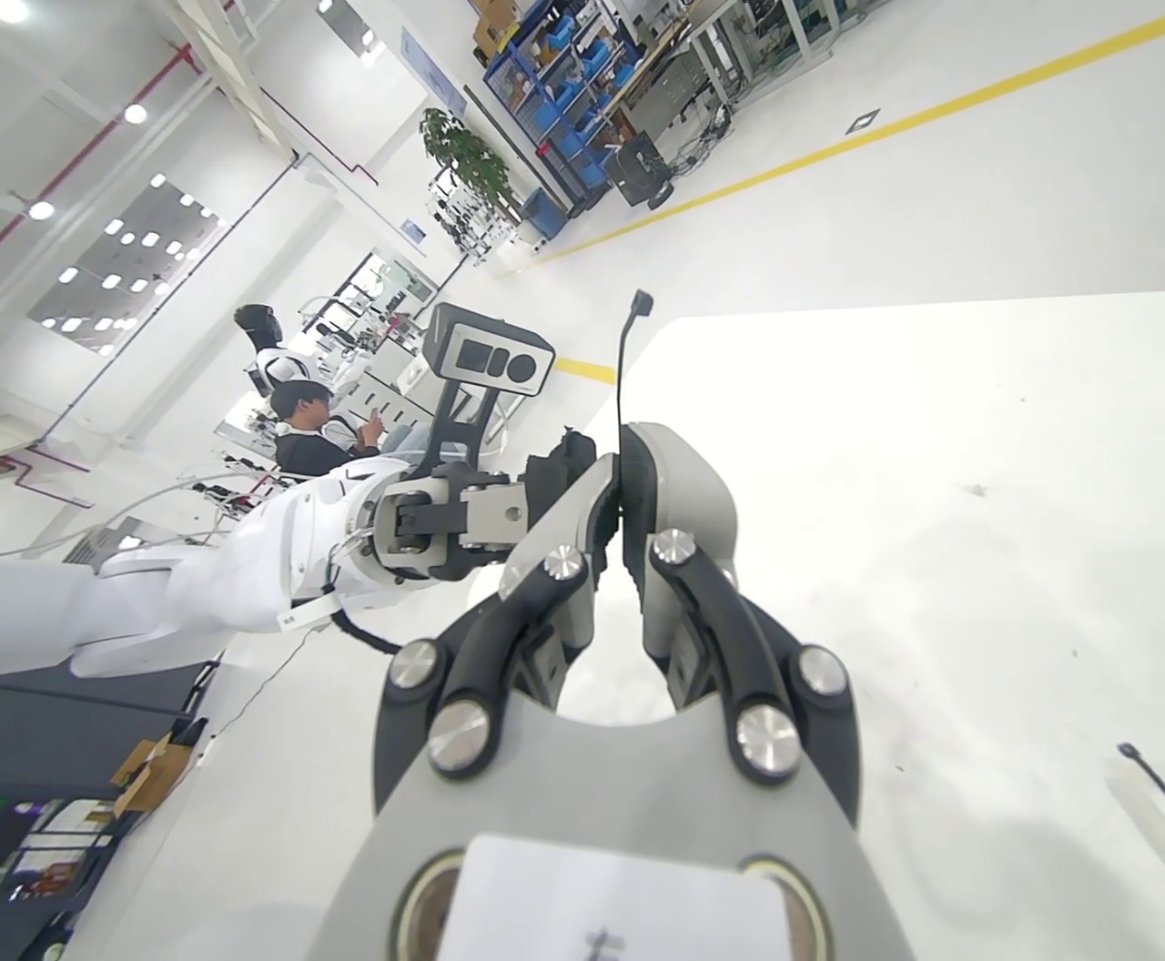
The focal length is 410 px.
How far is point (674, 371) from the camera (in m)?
0.612
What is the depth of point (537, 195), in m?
4.519
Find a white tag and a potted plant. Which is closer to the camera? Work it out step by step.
White tag: pixel (528, 899), depth ≈ 4.5 cm
Potted plant: pixel (450, 141), depth ≈ 424.7 cm
Compare the depths: 4.5 < 424.7
Closer to the camera: white tag
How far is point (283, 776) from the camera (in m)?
2.099
